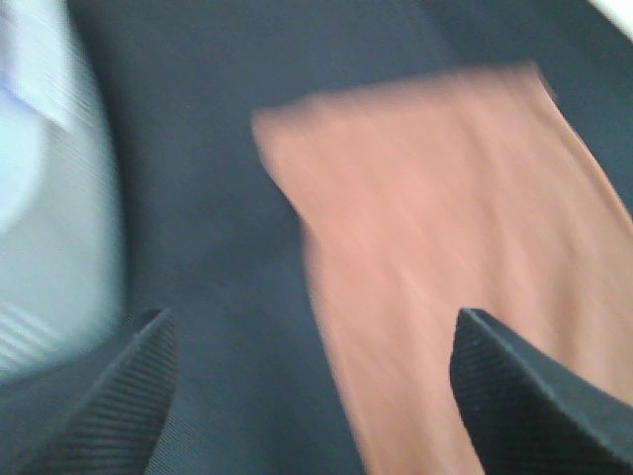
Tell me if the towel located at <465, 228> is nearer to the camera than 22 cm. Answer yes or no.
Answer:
No.
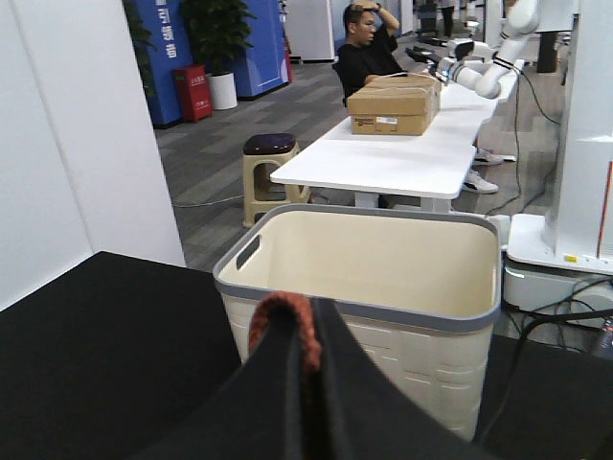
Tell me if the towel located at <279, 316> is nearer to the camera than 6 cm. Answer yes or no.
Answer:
No.
